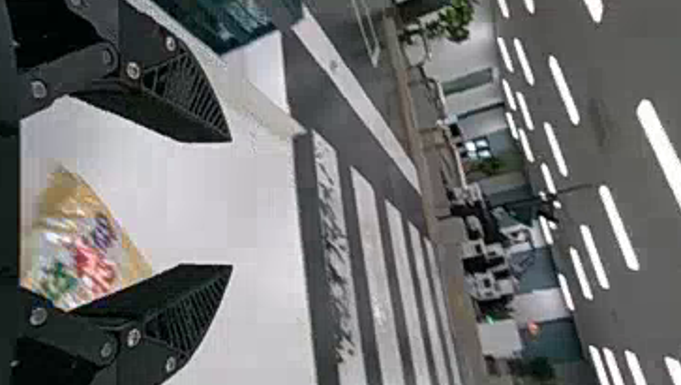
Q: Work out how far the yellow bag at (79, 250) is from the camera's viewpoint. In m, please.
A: 0.36
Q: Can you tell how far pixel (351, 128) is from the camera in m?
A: 4.01
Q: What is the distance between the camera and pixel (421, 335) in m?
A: 4.32
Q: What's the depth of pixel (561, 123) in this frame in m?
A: 7.35
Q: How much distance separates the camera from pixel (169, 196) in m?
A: 0.48
